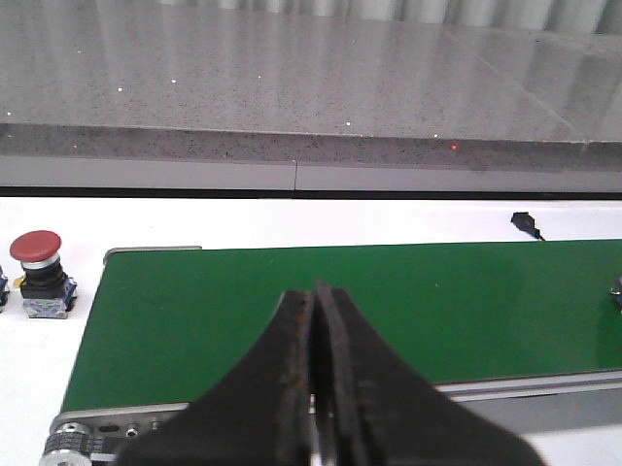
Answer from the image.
Query: Point (280, 340) is how far from point (559, 104)? (Unit: metres) No need to be exact.
Result: Approx. 0.76 metres
Query: In this picture, how far from the camera is point (8, 152)? (Unit: metres) No need to be exact.
Result: Approx. 0.55 metres
Query: Need depth of point (280, 340) from the camera. (Unit: metres) No need to be exact.
Result: Approx. 0.09 metres
Query: What's the depth to point (304, 411)? (Unit: metres) No need to be exact.
Result: Approx. 0.07 metres
Query: I want to know how far point (332, 225) is from the camera. (Unit: metres) No need to be exact.
Result: Approx. 0.59 metres
Query: Which object lies further away from the lens, point (523, 21) or point (559, 104)?
Result: Point (523, 21)
